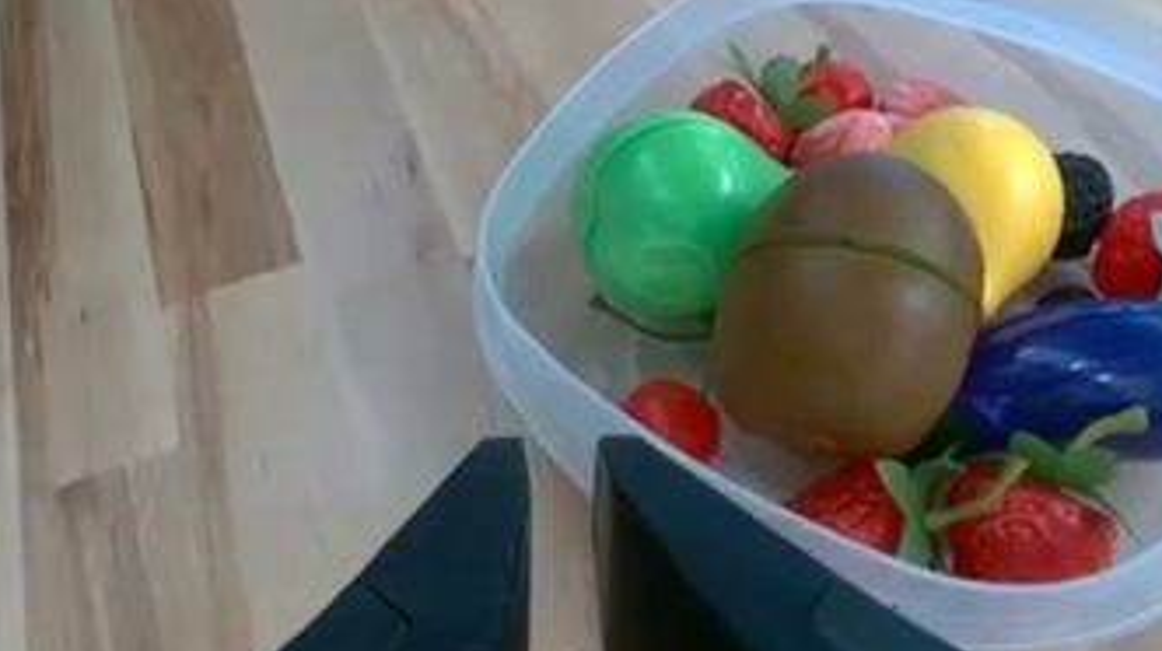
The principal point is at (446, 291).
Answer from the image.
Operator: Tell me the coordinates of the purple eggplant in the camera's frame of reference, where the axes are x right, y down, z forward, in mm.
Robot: (129, 13, 236)
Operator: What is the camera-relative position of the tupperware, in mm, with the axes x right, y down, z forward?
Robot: (165, -51, 286)
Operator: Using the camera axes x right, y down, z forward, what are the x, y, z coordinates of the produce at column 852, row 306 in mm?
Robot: (73, 2, 218)
